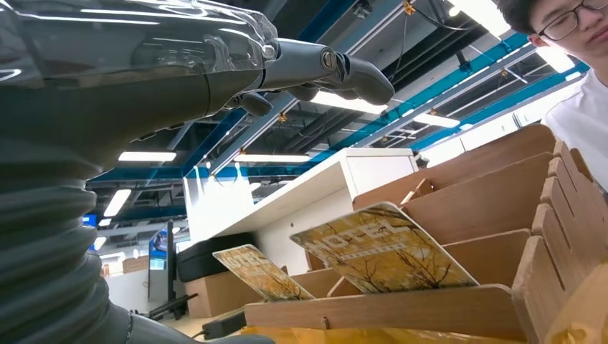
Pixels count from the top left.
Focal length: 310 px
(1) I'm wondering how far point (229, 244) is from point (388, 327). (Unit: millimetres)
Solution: 931 millimetres.
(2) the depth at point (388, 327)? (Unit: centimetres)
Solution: 13.0 centimetres.
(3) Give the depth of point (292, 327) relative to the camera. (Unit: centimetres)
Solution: 18.3 centimetres.
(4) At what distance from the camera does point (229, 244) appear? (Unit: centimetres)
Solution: 100.2 centimetres.
